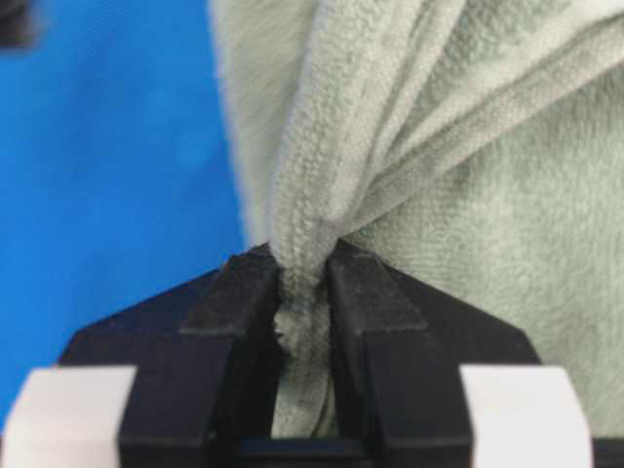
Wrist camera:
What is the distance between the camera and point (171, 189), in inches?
The camera sees point (171, 189) at a depth of 7.5 inches.

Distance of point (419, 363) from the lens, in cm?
In camera coordinates, point (419, 363) has a depth of 9.1 centimetres.

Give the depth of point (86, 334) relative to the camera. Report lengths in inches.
Point (86, 334) sits 3.7 inches from the camera.

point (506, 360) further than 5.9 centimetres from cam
yes

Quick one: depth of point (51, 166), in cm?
The estimated depth of point (51, 166) from the camera is 20.4 centimetres.

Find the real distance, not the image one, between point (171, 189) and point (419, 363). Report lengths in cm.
The direct distance between point (171, 189) and point (419, 363) works out to 11.9 centimetres.

